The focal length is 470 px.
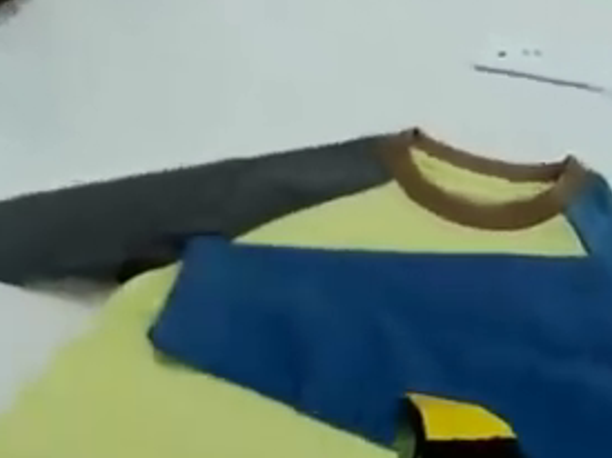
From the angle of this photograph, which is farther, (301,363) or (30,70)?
(30,70)

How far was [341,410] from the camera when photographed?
212 millimetres

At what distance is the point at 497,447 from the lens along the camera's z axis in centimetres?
9.2

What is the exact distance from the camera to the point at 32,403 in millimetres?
233

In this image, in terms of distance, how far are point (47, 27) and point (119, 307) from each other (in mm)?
952

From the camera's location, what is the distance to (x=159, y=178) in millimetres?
369

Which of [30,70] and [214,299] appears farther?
[30,70]

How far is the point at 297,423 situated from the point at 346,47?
0.378m

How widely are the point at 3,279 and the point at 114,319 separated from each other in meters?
0.130

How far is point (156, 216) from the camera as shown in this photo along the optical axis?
0.334 meters

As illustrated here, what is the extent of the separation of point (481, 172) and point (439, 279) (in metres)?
0.090

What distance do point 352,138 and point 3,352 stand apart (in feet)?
0.966

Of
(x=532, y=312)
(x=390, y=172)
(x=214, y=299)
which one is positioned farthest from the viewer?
(x=390, y=172)

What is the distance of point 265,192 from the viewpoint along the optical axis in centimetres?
32.9

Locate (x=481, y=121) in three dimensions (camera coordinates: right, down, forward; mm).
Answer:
(140, -77, 341)

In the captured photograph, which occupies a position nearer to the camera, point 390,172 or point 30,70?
point 390,172

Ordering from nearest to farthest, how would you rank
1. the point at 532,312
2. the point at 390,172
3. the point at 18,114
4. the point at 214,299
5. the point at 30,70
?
the point at 532,312
the point at 214,299
the point at 390,172
the point at 18,114
the point at 30,70

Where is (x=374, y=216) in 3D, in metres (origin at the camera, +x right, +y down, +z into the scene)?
(0.044, -0.007, 0.295)

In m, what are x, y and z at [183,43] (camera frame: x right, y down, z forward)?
(-0.154, -0.250, 0.584)

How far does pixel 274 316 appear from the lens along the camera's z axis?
0.254 metres

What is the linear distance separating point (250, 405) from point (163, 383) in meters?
0.051

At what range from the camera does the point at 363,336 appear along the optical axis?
0.777ft

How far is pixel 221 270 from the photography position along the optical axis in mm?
282
